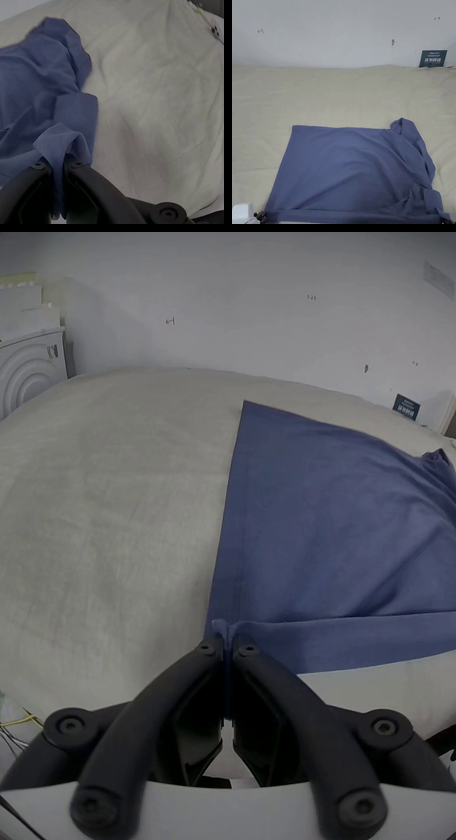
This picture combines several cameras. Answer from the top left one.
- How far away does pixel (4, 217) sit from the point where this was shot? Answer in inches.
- The depth is 1.5 inches.
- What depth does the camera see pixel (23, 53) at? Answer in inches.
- I'd estimate 12.8 inches.
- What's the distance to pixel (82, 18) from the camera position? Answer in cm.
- Close to 44.6 centimetres.
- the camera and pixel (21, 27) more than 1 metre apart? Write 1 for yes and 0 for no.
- 0
